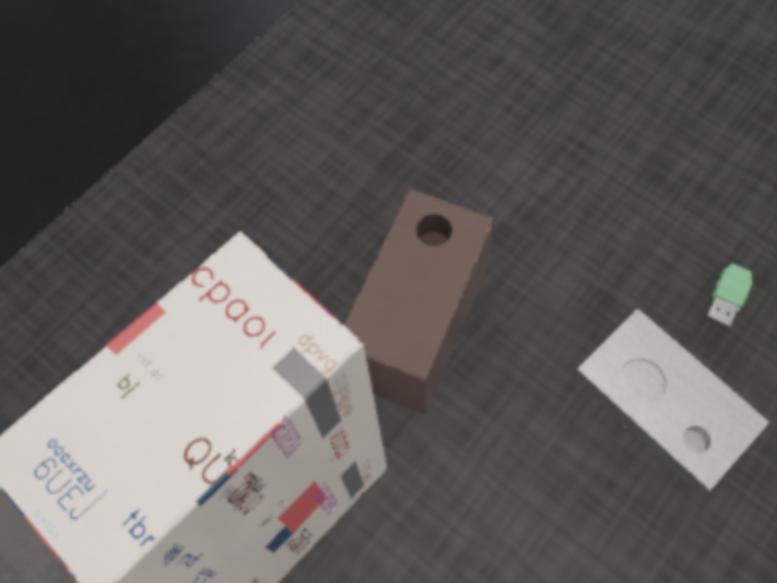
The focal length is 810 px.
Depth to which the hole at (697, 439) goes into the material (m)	0.009
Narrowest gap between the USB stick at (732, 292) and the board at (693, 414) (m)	0.027
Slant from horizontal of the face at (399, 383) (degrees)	90
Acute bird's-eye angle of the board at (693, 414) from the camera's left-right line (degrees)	47
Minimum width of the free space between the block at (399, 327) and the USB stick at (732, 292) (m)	0.115
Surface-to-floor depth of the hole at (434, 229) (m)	0.018
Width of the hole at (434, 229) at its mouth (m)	0.017
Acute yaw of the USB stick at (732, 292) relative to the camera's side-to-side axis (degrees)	60
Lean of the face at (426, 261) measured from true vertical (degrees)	90
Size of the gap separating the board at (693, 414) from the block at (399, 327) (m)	0.061
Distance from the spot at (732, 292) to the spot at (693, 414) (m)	0.073
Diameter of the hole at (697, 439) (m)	0.013
